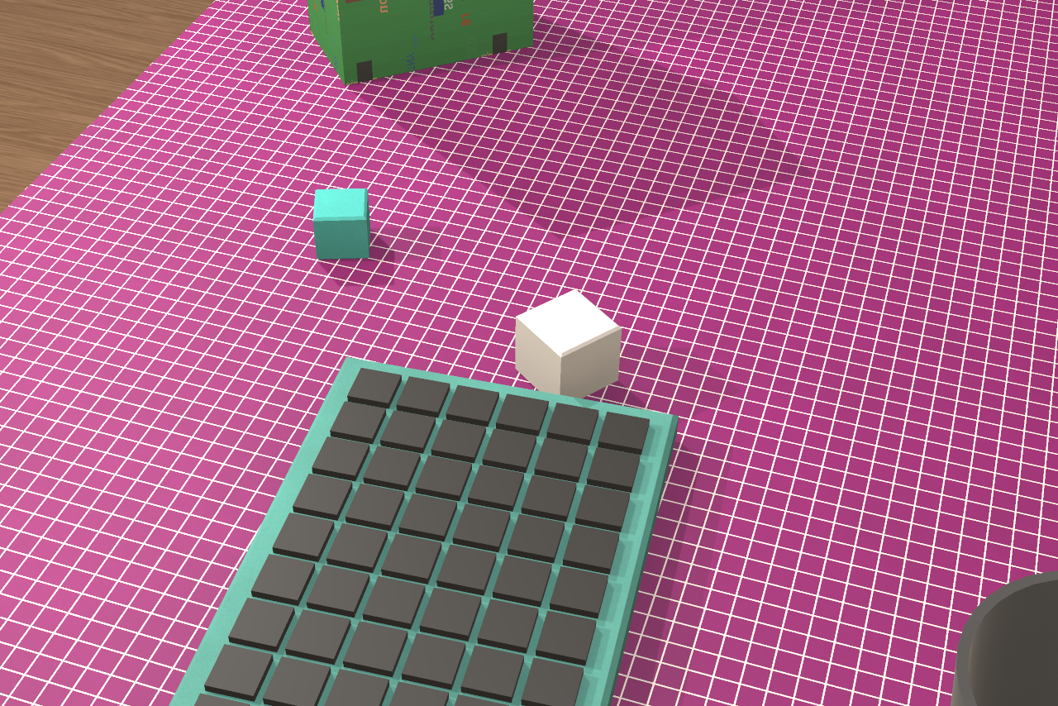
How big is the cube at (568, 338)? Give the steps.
Real size ≈ 4.1 cm
Edge pixels: (567, 395), (569, 291)
Size in pixels = √((569 - 567)² + (395 - 291)²) = 104 px
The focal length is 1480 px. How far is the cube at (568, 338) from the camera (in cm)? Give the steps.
Distance = focal length × real size / size in pixels = 1480 × 4.1 / 104 = 58.3 cm
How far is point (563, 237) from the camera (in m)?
0.650
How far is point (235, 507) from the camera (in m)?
0.529
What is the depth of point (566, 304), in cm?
57.0
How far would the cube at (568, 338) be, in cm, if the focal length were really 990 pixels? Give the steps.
Distance = focal length × real size / size in pixels = 990 × 4.1 / 104 = 39.0 cm
